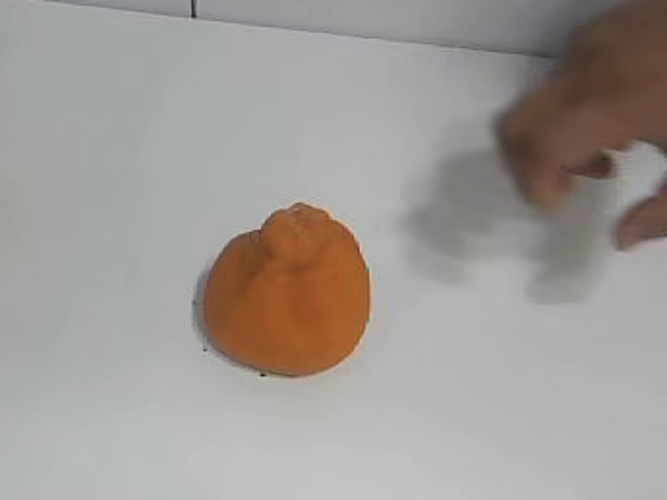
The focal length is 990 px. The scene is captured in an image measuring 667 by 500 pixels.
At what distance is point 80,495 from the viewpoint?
40.9 cm

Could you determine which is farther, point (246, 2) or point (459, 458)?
point (246, 2)

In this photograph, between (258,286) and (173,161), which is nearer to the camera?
(258,286)

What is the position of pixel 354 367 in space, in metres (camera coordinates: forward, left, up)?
(0.472, -0.010, -0.057)

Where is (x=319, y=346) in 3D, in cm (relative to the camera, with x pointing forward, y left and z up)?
(45.1, 0.6, -4.4)

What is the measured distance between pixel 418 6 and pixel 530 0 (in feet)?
0.242

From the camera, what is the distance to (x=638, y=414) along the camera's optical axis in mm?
463

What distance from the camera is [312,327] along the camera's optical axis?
0.448 m

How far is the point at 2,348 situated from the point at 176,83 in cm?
24.9

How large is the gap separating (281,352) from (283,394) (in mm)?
21

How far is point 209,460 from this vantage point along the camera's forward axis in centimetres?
42.6

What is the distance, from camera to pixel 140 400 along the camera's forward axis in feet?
1.473

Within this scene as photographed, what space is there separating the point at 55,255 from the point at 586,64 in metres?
0.280

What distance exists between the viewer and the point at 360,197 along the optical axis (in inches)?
22.57

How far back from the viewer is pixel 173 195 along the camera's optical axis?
565mm

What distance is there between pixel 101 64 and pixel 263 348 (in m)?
0.299

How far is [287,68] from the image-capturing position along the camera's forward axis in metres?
0.676

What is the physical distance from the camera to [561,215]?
572 mm

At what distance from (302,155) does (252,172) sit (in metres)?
0.035

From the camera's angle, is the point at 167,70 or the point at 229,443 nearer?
the point at 229,443

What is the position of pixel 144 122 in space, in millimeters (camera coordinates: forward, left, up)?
(619, 118, 79)
